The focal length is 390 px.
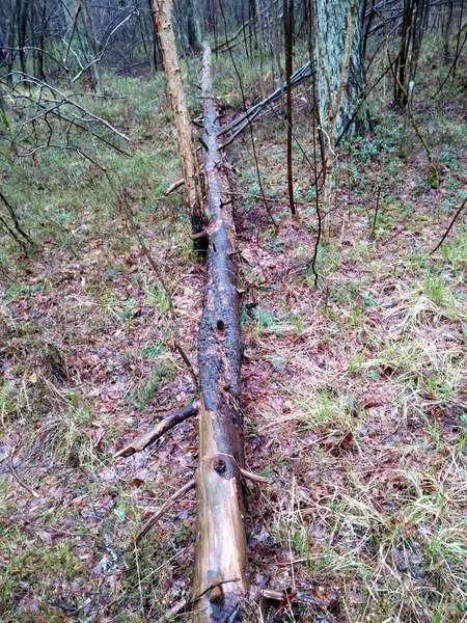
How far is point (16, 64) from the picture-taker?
13.2 meters

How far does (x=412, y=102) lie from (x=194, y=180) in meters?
4.71

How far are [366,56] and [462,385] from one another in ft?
27.8

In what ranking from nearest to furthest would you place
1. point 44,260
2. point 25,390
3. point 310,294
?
point 25,390 → point 310,294 → point 44,260

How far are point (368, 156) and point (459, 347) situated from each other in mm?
3517

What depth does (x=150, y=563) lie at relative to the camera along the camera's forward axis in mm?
2189

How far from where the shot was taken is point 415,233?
14.0 feet

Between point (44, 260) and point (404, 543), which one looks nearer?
point (404, 543)

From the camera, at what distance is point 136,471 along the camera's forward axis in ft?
8.96

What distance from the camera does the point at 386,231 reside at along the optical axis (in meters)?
4.40

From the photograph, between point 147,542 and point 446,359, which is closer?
point 147,542

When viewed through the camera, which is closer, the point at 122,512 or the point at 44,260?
the point at 122,512

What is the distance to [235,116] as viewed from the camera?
8062 mm

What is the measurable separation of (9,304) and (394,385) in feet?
12.8

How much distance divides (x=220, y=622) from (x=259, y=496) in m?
0.78

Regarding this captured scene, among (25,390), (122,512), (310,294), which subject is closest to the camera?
(122,512)

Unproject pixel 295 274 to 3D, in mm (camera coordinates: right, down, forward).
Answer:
(637, -380, 4062)

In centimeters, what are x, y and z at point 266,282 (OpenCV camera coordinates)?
(34, -30, 409)

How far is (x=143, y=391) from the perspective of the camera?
127 inches

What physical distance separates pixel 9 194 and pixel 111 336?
4121mm

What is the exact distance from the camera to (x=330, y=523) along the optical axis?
221 cm

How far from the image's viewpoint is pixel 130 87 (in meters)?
10.9

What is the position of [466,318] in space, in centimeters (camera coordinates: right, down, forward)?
(189, 5, 319)
